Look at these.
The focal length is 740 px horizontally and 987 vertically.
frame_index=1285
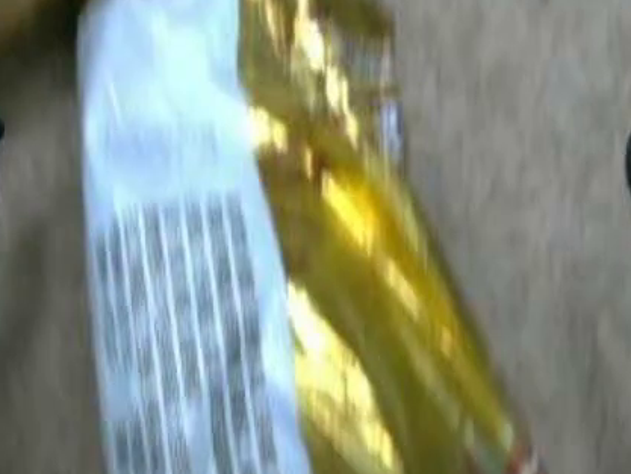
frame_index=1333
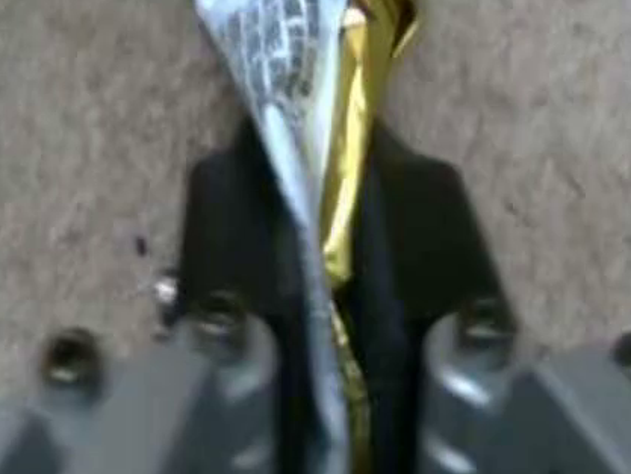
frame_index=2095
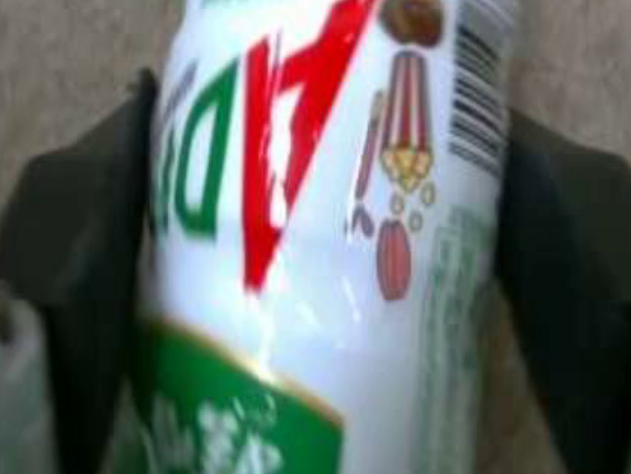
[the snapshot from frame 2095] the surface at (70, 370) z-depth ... 8.7 cm
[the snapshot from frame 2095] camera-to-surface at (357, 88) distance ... 9.8 cm
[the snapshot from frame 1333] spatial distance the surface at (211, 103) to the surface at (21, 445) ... 7.5 cm
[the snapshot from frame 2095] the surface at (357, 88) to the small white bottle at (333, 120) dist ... 0.5 cm
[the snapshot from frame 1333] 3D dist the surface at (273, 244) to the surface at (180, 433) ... 3.3 cm
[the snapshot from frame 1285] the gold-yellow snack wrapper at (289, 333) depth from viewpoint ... 11.3 cm
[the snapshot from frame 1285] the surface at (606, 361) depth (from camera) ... 17.1 cm
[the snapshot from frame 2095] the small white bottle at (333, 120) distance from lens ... 9.8 cm
